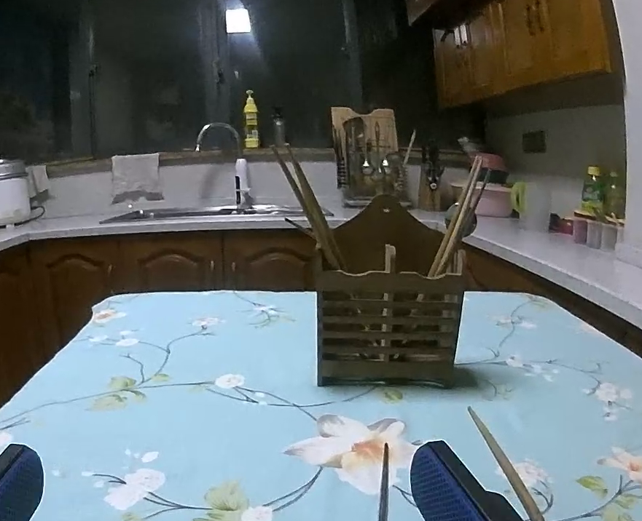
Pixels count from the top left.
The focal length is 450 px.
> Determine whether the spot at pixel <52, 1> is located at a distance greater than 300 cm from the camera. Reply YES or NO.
NO
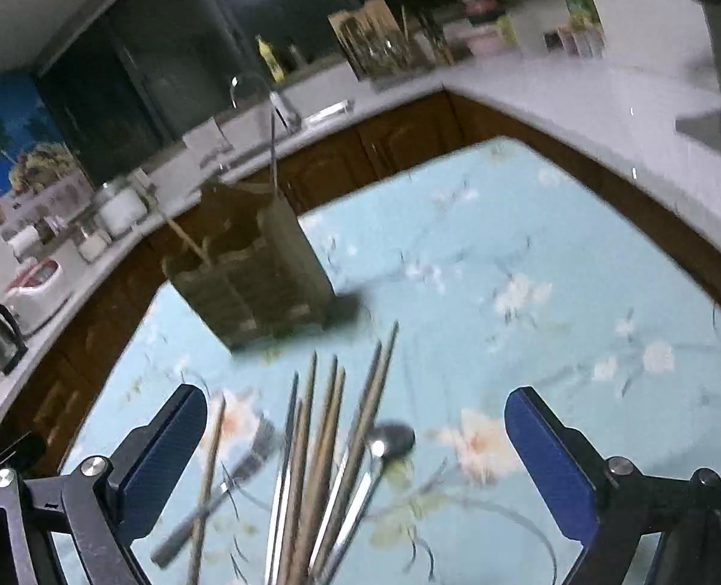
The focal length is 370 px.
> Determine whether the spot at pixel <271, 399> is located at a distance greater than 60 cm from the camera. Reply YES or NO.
NO
